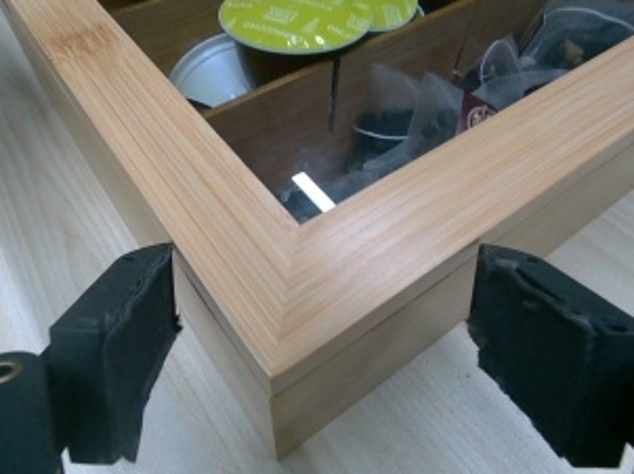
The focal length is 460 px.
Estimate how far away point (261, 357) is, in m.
0.082
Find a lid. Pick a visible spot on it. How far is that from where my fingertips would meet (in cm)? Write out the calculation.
Where the fingertips would meet: at (318, 267), depth ~ 11.2 cm
Lid: at (288, 22), depth ~ 15.2 cm
Forward = object depth - fingertip depth = 15.2 - 11.2 = 4.0 cm
Right of the fingertips ~ -0.7 cm
Down from the fingertips ~ -8.0 cm
Total distance = sqrt(forward**2 + right**2 + down**2) = sqrt(4.0**2 + (-0.7)**2 + (-8.0)**2) = 9.0 cm
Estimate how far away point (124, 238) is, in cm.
20.2
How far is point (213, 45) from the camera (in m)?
0.183
